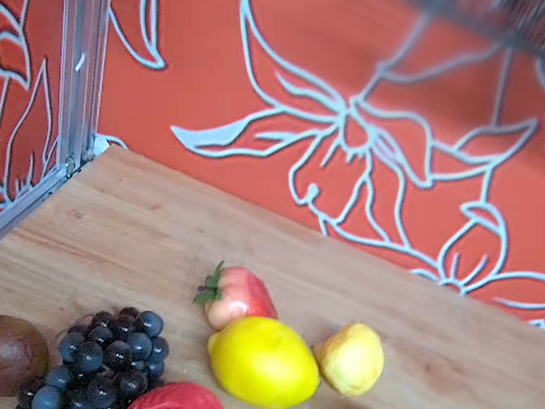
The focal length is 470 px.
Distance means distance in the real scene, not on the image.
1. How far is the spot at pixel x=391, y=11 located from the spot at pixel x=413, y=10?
0.8 inches
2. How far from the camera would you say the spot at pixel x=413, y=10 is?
19.3 inches
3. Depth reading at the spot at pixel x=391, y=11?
19.5 inches
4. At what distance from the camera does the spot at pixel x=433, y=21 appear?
19.3 inches
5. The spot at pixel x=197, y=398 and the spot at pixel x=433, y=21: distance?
15.8 inches
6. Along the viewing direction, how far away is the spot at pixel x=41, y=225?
17.4 inches
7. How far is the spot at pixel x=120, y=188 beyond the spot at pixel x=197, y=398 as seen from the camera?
10.3 inches
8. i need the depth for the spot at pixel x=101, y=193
20.4 inches
